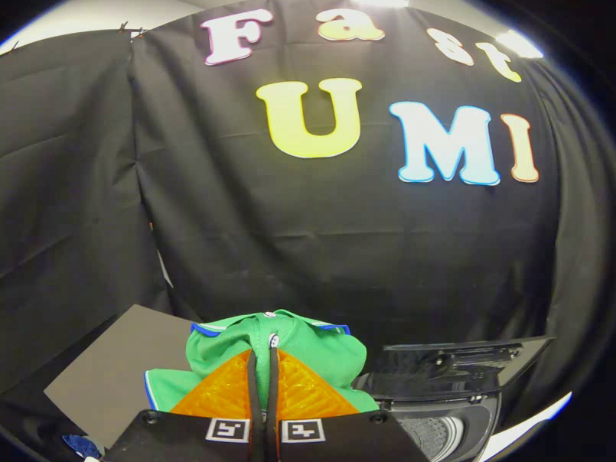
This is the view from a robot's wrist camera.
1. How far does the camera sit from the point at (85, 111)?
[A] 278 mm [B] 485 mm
[B]
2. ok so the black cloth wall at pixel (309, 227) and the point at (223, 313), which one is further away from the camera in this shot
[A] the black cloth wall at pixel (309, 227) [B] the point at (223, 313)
[B]
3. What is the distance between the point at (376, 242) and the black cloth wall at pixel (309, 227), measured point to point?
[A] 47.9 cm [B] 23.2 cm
[B]
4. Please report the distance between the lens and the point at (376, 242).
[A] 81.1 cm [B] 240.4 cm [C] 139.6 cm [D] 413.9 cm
[A]
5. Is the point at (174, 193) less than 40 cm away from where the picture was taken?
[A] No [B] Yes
[A]
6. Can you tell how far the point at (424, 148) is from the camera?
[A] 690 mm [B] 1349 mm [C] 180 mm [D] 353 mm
[A]
